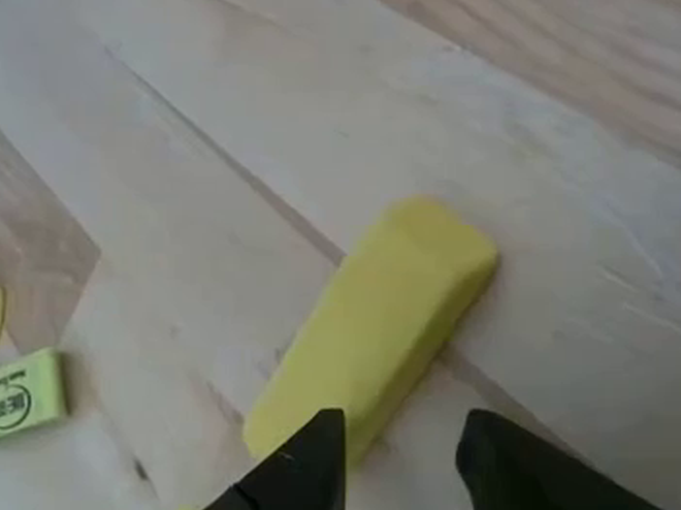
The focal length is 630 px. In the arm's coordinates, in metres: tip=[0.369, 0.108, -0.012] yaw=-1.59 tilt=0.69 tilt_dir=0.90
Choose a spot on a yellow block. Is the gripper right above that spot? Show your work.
Yellow block: at (373, 324)
Spot straight below the gripper: (431, 430)
Offset right in the picture: about -0.006 m
Offset up in the picture: about 0.019 m
Picture right, in the arm's axes = (cos(yaw), sin(yaw)) = (cos(-1.59), sin(-1.59)) = (-0.019, -1.000)
Picture up, in the arm's axes = (-sin(yaw), cos(yaw)) = (1.000, -0.019)
Move = offset right * picture right + offset up * picture up = -0.006 * (-0.019, -1.000) + 0.019 * (1.000, -0.019) = (0.019, 0.006) m
Target = tip + move = (0.369, 0.108) + (0.019, 0.006) = (0.388, 0.114) m
Distance to move = sqrt(0.019^2 + 0.006^2) = 0.01992 m
Lined up (within 0.02 m)? 0.01992 < 0.02, so yes
